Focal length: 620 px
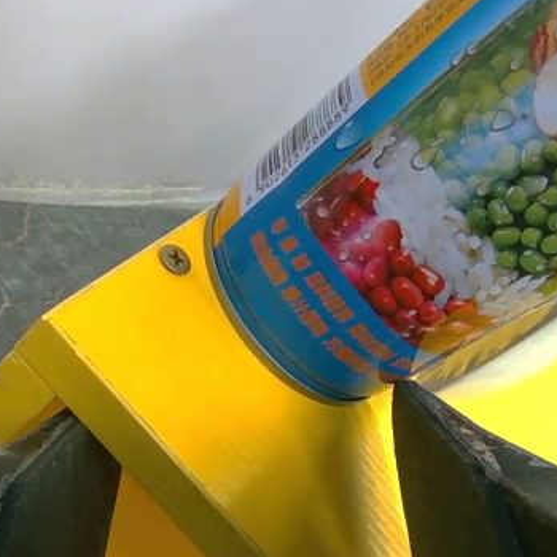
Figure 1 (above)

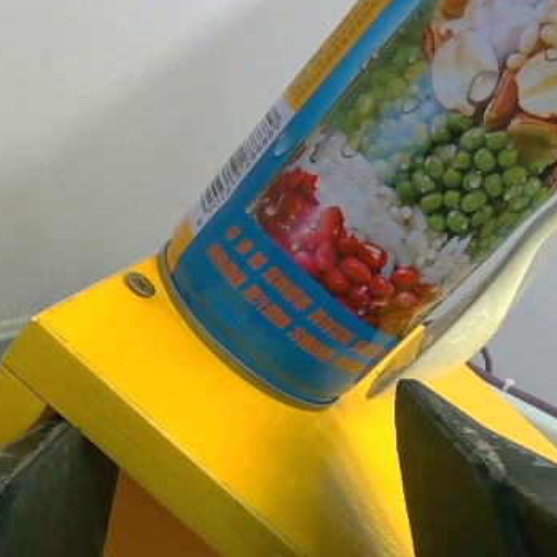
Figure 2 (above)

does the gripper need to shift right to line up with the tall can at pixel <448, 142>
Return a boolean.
true

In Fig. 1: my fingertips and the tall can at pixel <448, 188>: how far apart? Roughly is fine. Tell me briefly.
Approximately 7 centimetres.

